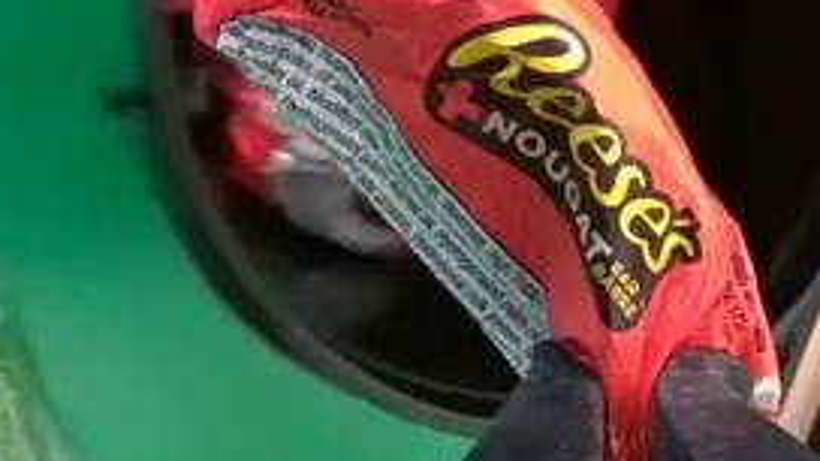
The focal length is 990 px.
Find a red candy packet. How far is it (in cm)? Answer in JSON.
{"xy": [396, 7], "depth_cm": 9.9}
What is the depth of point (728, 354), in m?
0.103
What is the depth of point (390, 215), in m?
0.108
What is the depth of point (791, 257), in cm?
20.2
